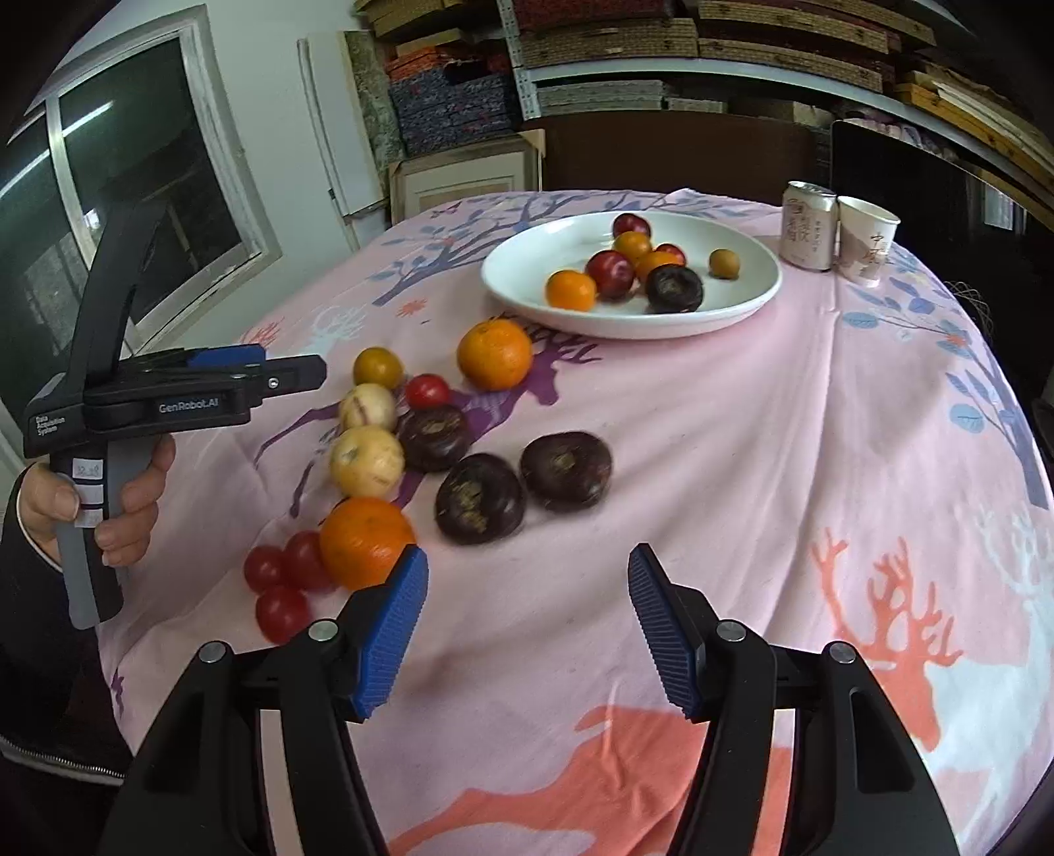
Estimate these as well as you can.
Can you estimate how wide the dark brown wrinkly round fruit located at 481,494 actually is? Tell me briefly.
About 4.1 centimetres.
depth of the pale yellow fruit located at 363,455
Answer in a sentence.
The camera is 19.8 centimetres from the pale yellow fruit located at 363,455.
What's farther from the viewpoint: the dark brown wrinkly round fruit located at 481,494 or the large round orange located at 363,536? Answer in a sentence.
The dark brown wrinkly round fruit is the more distant one.
